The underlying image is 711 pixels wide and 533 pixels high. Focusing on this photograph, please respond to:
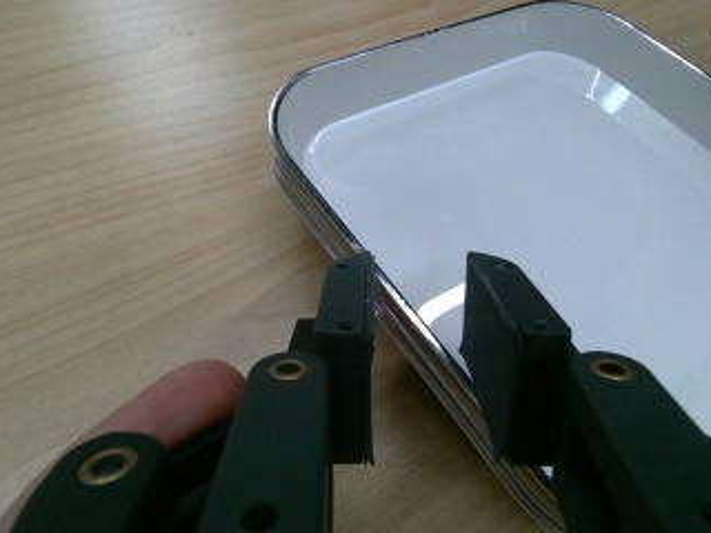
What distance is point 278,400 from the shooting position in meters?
0.06

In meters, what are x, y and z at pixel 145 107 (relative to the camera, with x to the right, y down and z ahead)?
(-0.075, -0.057, 0.176)

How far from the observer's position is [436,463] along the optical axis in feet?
0.38

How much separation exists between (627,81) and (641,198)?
0.177ft

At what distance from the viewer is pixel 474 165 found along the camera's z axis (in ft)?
0.54

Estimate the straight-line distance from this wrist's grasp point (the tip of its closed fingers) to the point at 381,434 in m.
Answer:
0.04

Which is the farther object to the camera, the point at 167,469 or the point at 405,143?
the point at 405,143

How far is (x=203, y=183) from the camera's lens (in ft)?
0.52

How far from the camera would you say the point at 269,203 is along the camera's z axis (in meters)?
0.16

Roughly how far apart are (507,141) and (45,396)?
0.16m

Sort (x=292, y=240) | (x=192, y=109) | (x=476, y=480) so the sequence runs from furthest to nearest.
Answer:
1. (x=192, y=109)
2. (x=292, y=240)
3. (x=476, y=480)

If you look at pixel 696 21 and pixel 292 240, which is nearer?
pixel 292 240

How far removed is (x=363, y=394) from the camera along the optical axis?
0.08 m

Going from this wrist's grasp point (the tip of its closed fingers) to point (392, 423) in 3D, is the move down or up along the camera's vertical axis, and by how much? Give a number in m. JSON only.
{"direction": "down", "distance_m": 0.032}

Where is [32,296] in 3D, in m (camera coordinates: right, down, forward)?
(-0.086, 0.008, 0.132)

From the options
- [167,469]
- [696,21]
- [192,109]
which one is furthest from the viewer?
[696,21]

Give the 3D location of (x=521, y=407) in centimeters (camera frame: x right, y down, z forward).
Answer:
(2.6, 2.2, 7.5)

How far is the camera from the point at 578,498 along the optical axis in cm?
6.5

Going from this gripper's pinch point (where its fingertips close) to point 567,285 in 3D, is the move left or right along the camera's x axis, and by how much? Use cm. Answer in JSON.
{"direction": "right", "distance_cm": 4.6}

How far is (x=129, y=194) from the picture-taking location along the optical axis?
0.15 m

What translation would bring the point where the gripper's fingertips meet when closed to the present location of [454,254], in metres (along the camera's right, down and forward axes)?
(0.013, -0.011, 0.024)

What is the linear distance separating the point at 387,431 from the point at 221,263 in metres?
0.07

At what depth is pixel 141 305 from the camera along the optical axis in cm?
13.3

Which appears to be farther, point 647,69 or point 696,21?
point 696,21

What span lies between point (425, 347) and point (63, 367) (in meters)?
0.09

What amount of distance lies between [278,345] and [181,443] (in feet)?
0.20

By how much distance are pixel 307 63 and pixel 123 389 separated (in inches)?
5.63
